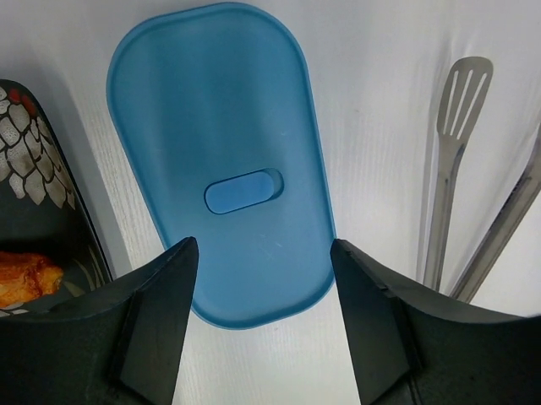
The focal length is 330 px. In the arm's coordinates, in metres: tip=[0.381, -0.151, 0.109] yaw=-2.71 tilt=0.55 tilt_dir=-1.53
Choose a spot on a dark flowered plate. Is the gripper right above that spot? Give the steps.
Dark flowered plate: pixel (44, 215)
Going straight down, the gripper lands at: (249, 208)
Error right in the image ~ -0.126 m
Error up in the image ~ -0.011 m
Image right, in the arm's axes = (cos(yaw), sin(yaw)) = (cos(-2.71), sin(-2.71)) = (-0.908, -0.418)
Image up, in the arm's axes = (-sin(yaw), cos(yaw)) = (0.418, -0.908)
Move = error right * image right + error up * image up = -0.126 * (-0.908, -0.418) + (-0.011) * (0.418, -0.908) = (0.110, 0.063) m
Target = tip + move = (0.381, -0.151) + (0.110, 0.063) = (0.491, -0.088) m
Distance to move = sqrt(0.110**2 + 0.063**2) = 0.127 m
Lined up (within 0.02 m)? 0.127 >= 0.02, so no
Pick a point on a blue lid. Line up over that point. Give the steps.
Blue lid: pixel (209, 94)
Going straight down, the gripper lands at: (249, 208)
Error right in the image ~ -0.020 m
Error up in the image ~ 0.064 m
Image right, in the arm's axes = (cos(yaw), sin(yaw)) = (cos(-2.71), sin(-2.71)) = (-0.908, -0.418)
Image up, in the arm's axes = (-sin(yaw), cos(yaw)) = (0.418, -0.908)
Move = error right * image right + error up * image up = -0.020 * (-0.908, -0.418) + 0.064 * (0.418, -0.908) = (0.045, -0.050) m
Target = tip + move = (0.381, -0.151) + (0.045, -0.050) = (0.426, -0.201) m
Distance to move = sqrt(0.045**2 + (-0.050)**2) = 0.067 m
Lined up before moving (within 0.02 m)? 0.067 >= 0.02, so no
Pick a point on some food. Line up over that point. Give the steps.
Food: pixel (30, 278)
Going straight down, the gripper lands at: (249, 208)
Error right in the image ~ -0.134 m
Error up in the image ~ -0.044 m
Image right, in the arm's axes = (cos(yaw), sin(yaw)) = (cos(-2.71), sin(-2.71)) = (-0.908, -0.418)
Image up, in the arm's axes = (-sin(yaw), cos(yaw)) = (0.418, -0.908)
Move = error right * image right + error up * image up = -0.134 * (-0.908, -0.418) + (-0.044) * (0.418, -0.908) = (0.103, 0.096) m
Target = tip + move = (0.381, -0.151) + (0.103, 0.096) = (0.484, -0.055) m
Distance to move = sqrt(0.103**2 + 0.096**2) = 0.141 m
Lined up before moving (within 0.02 m)? 0.141 >= 0.02, so no
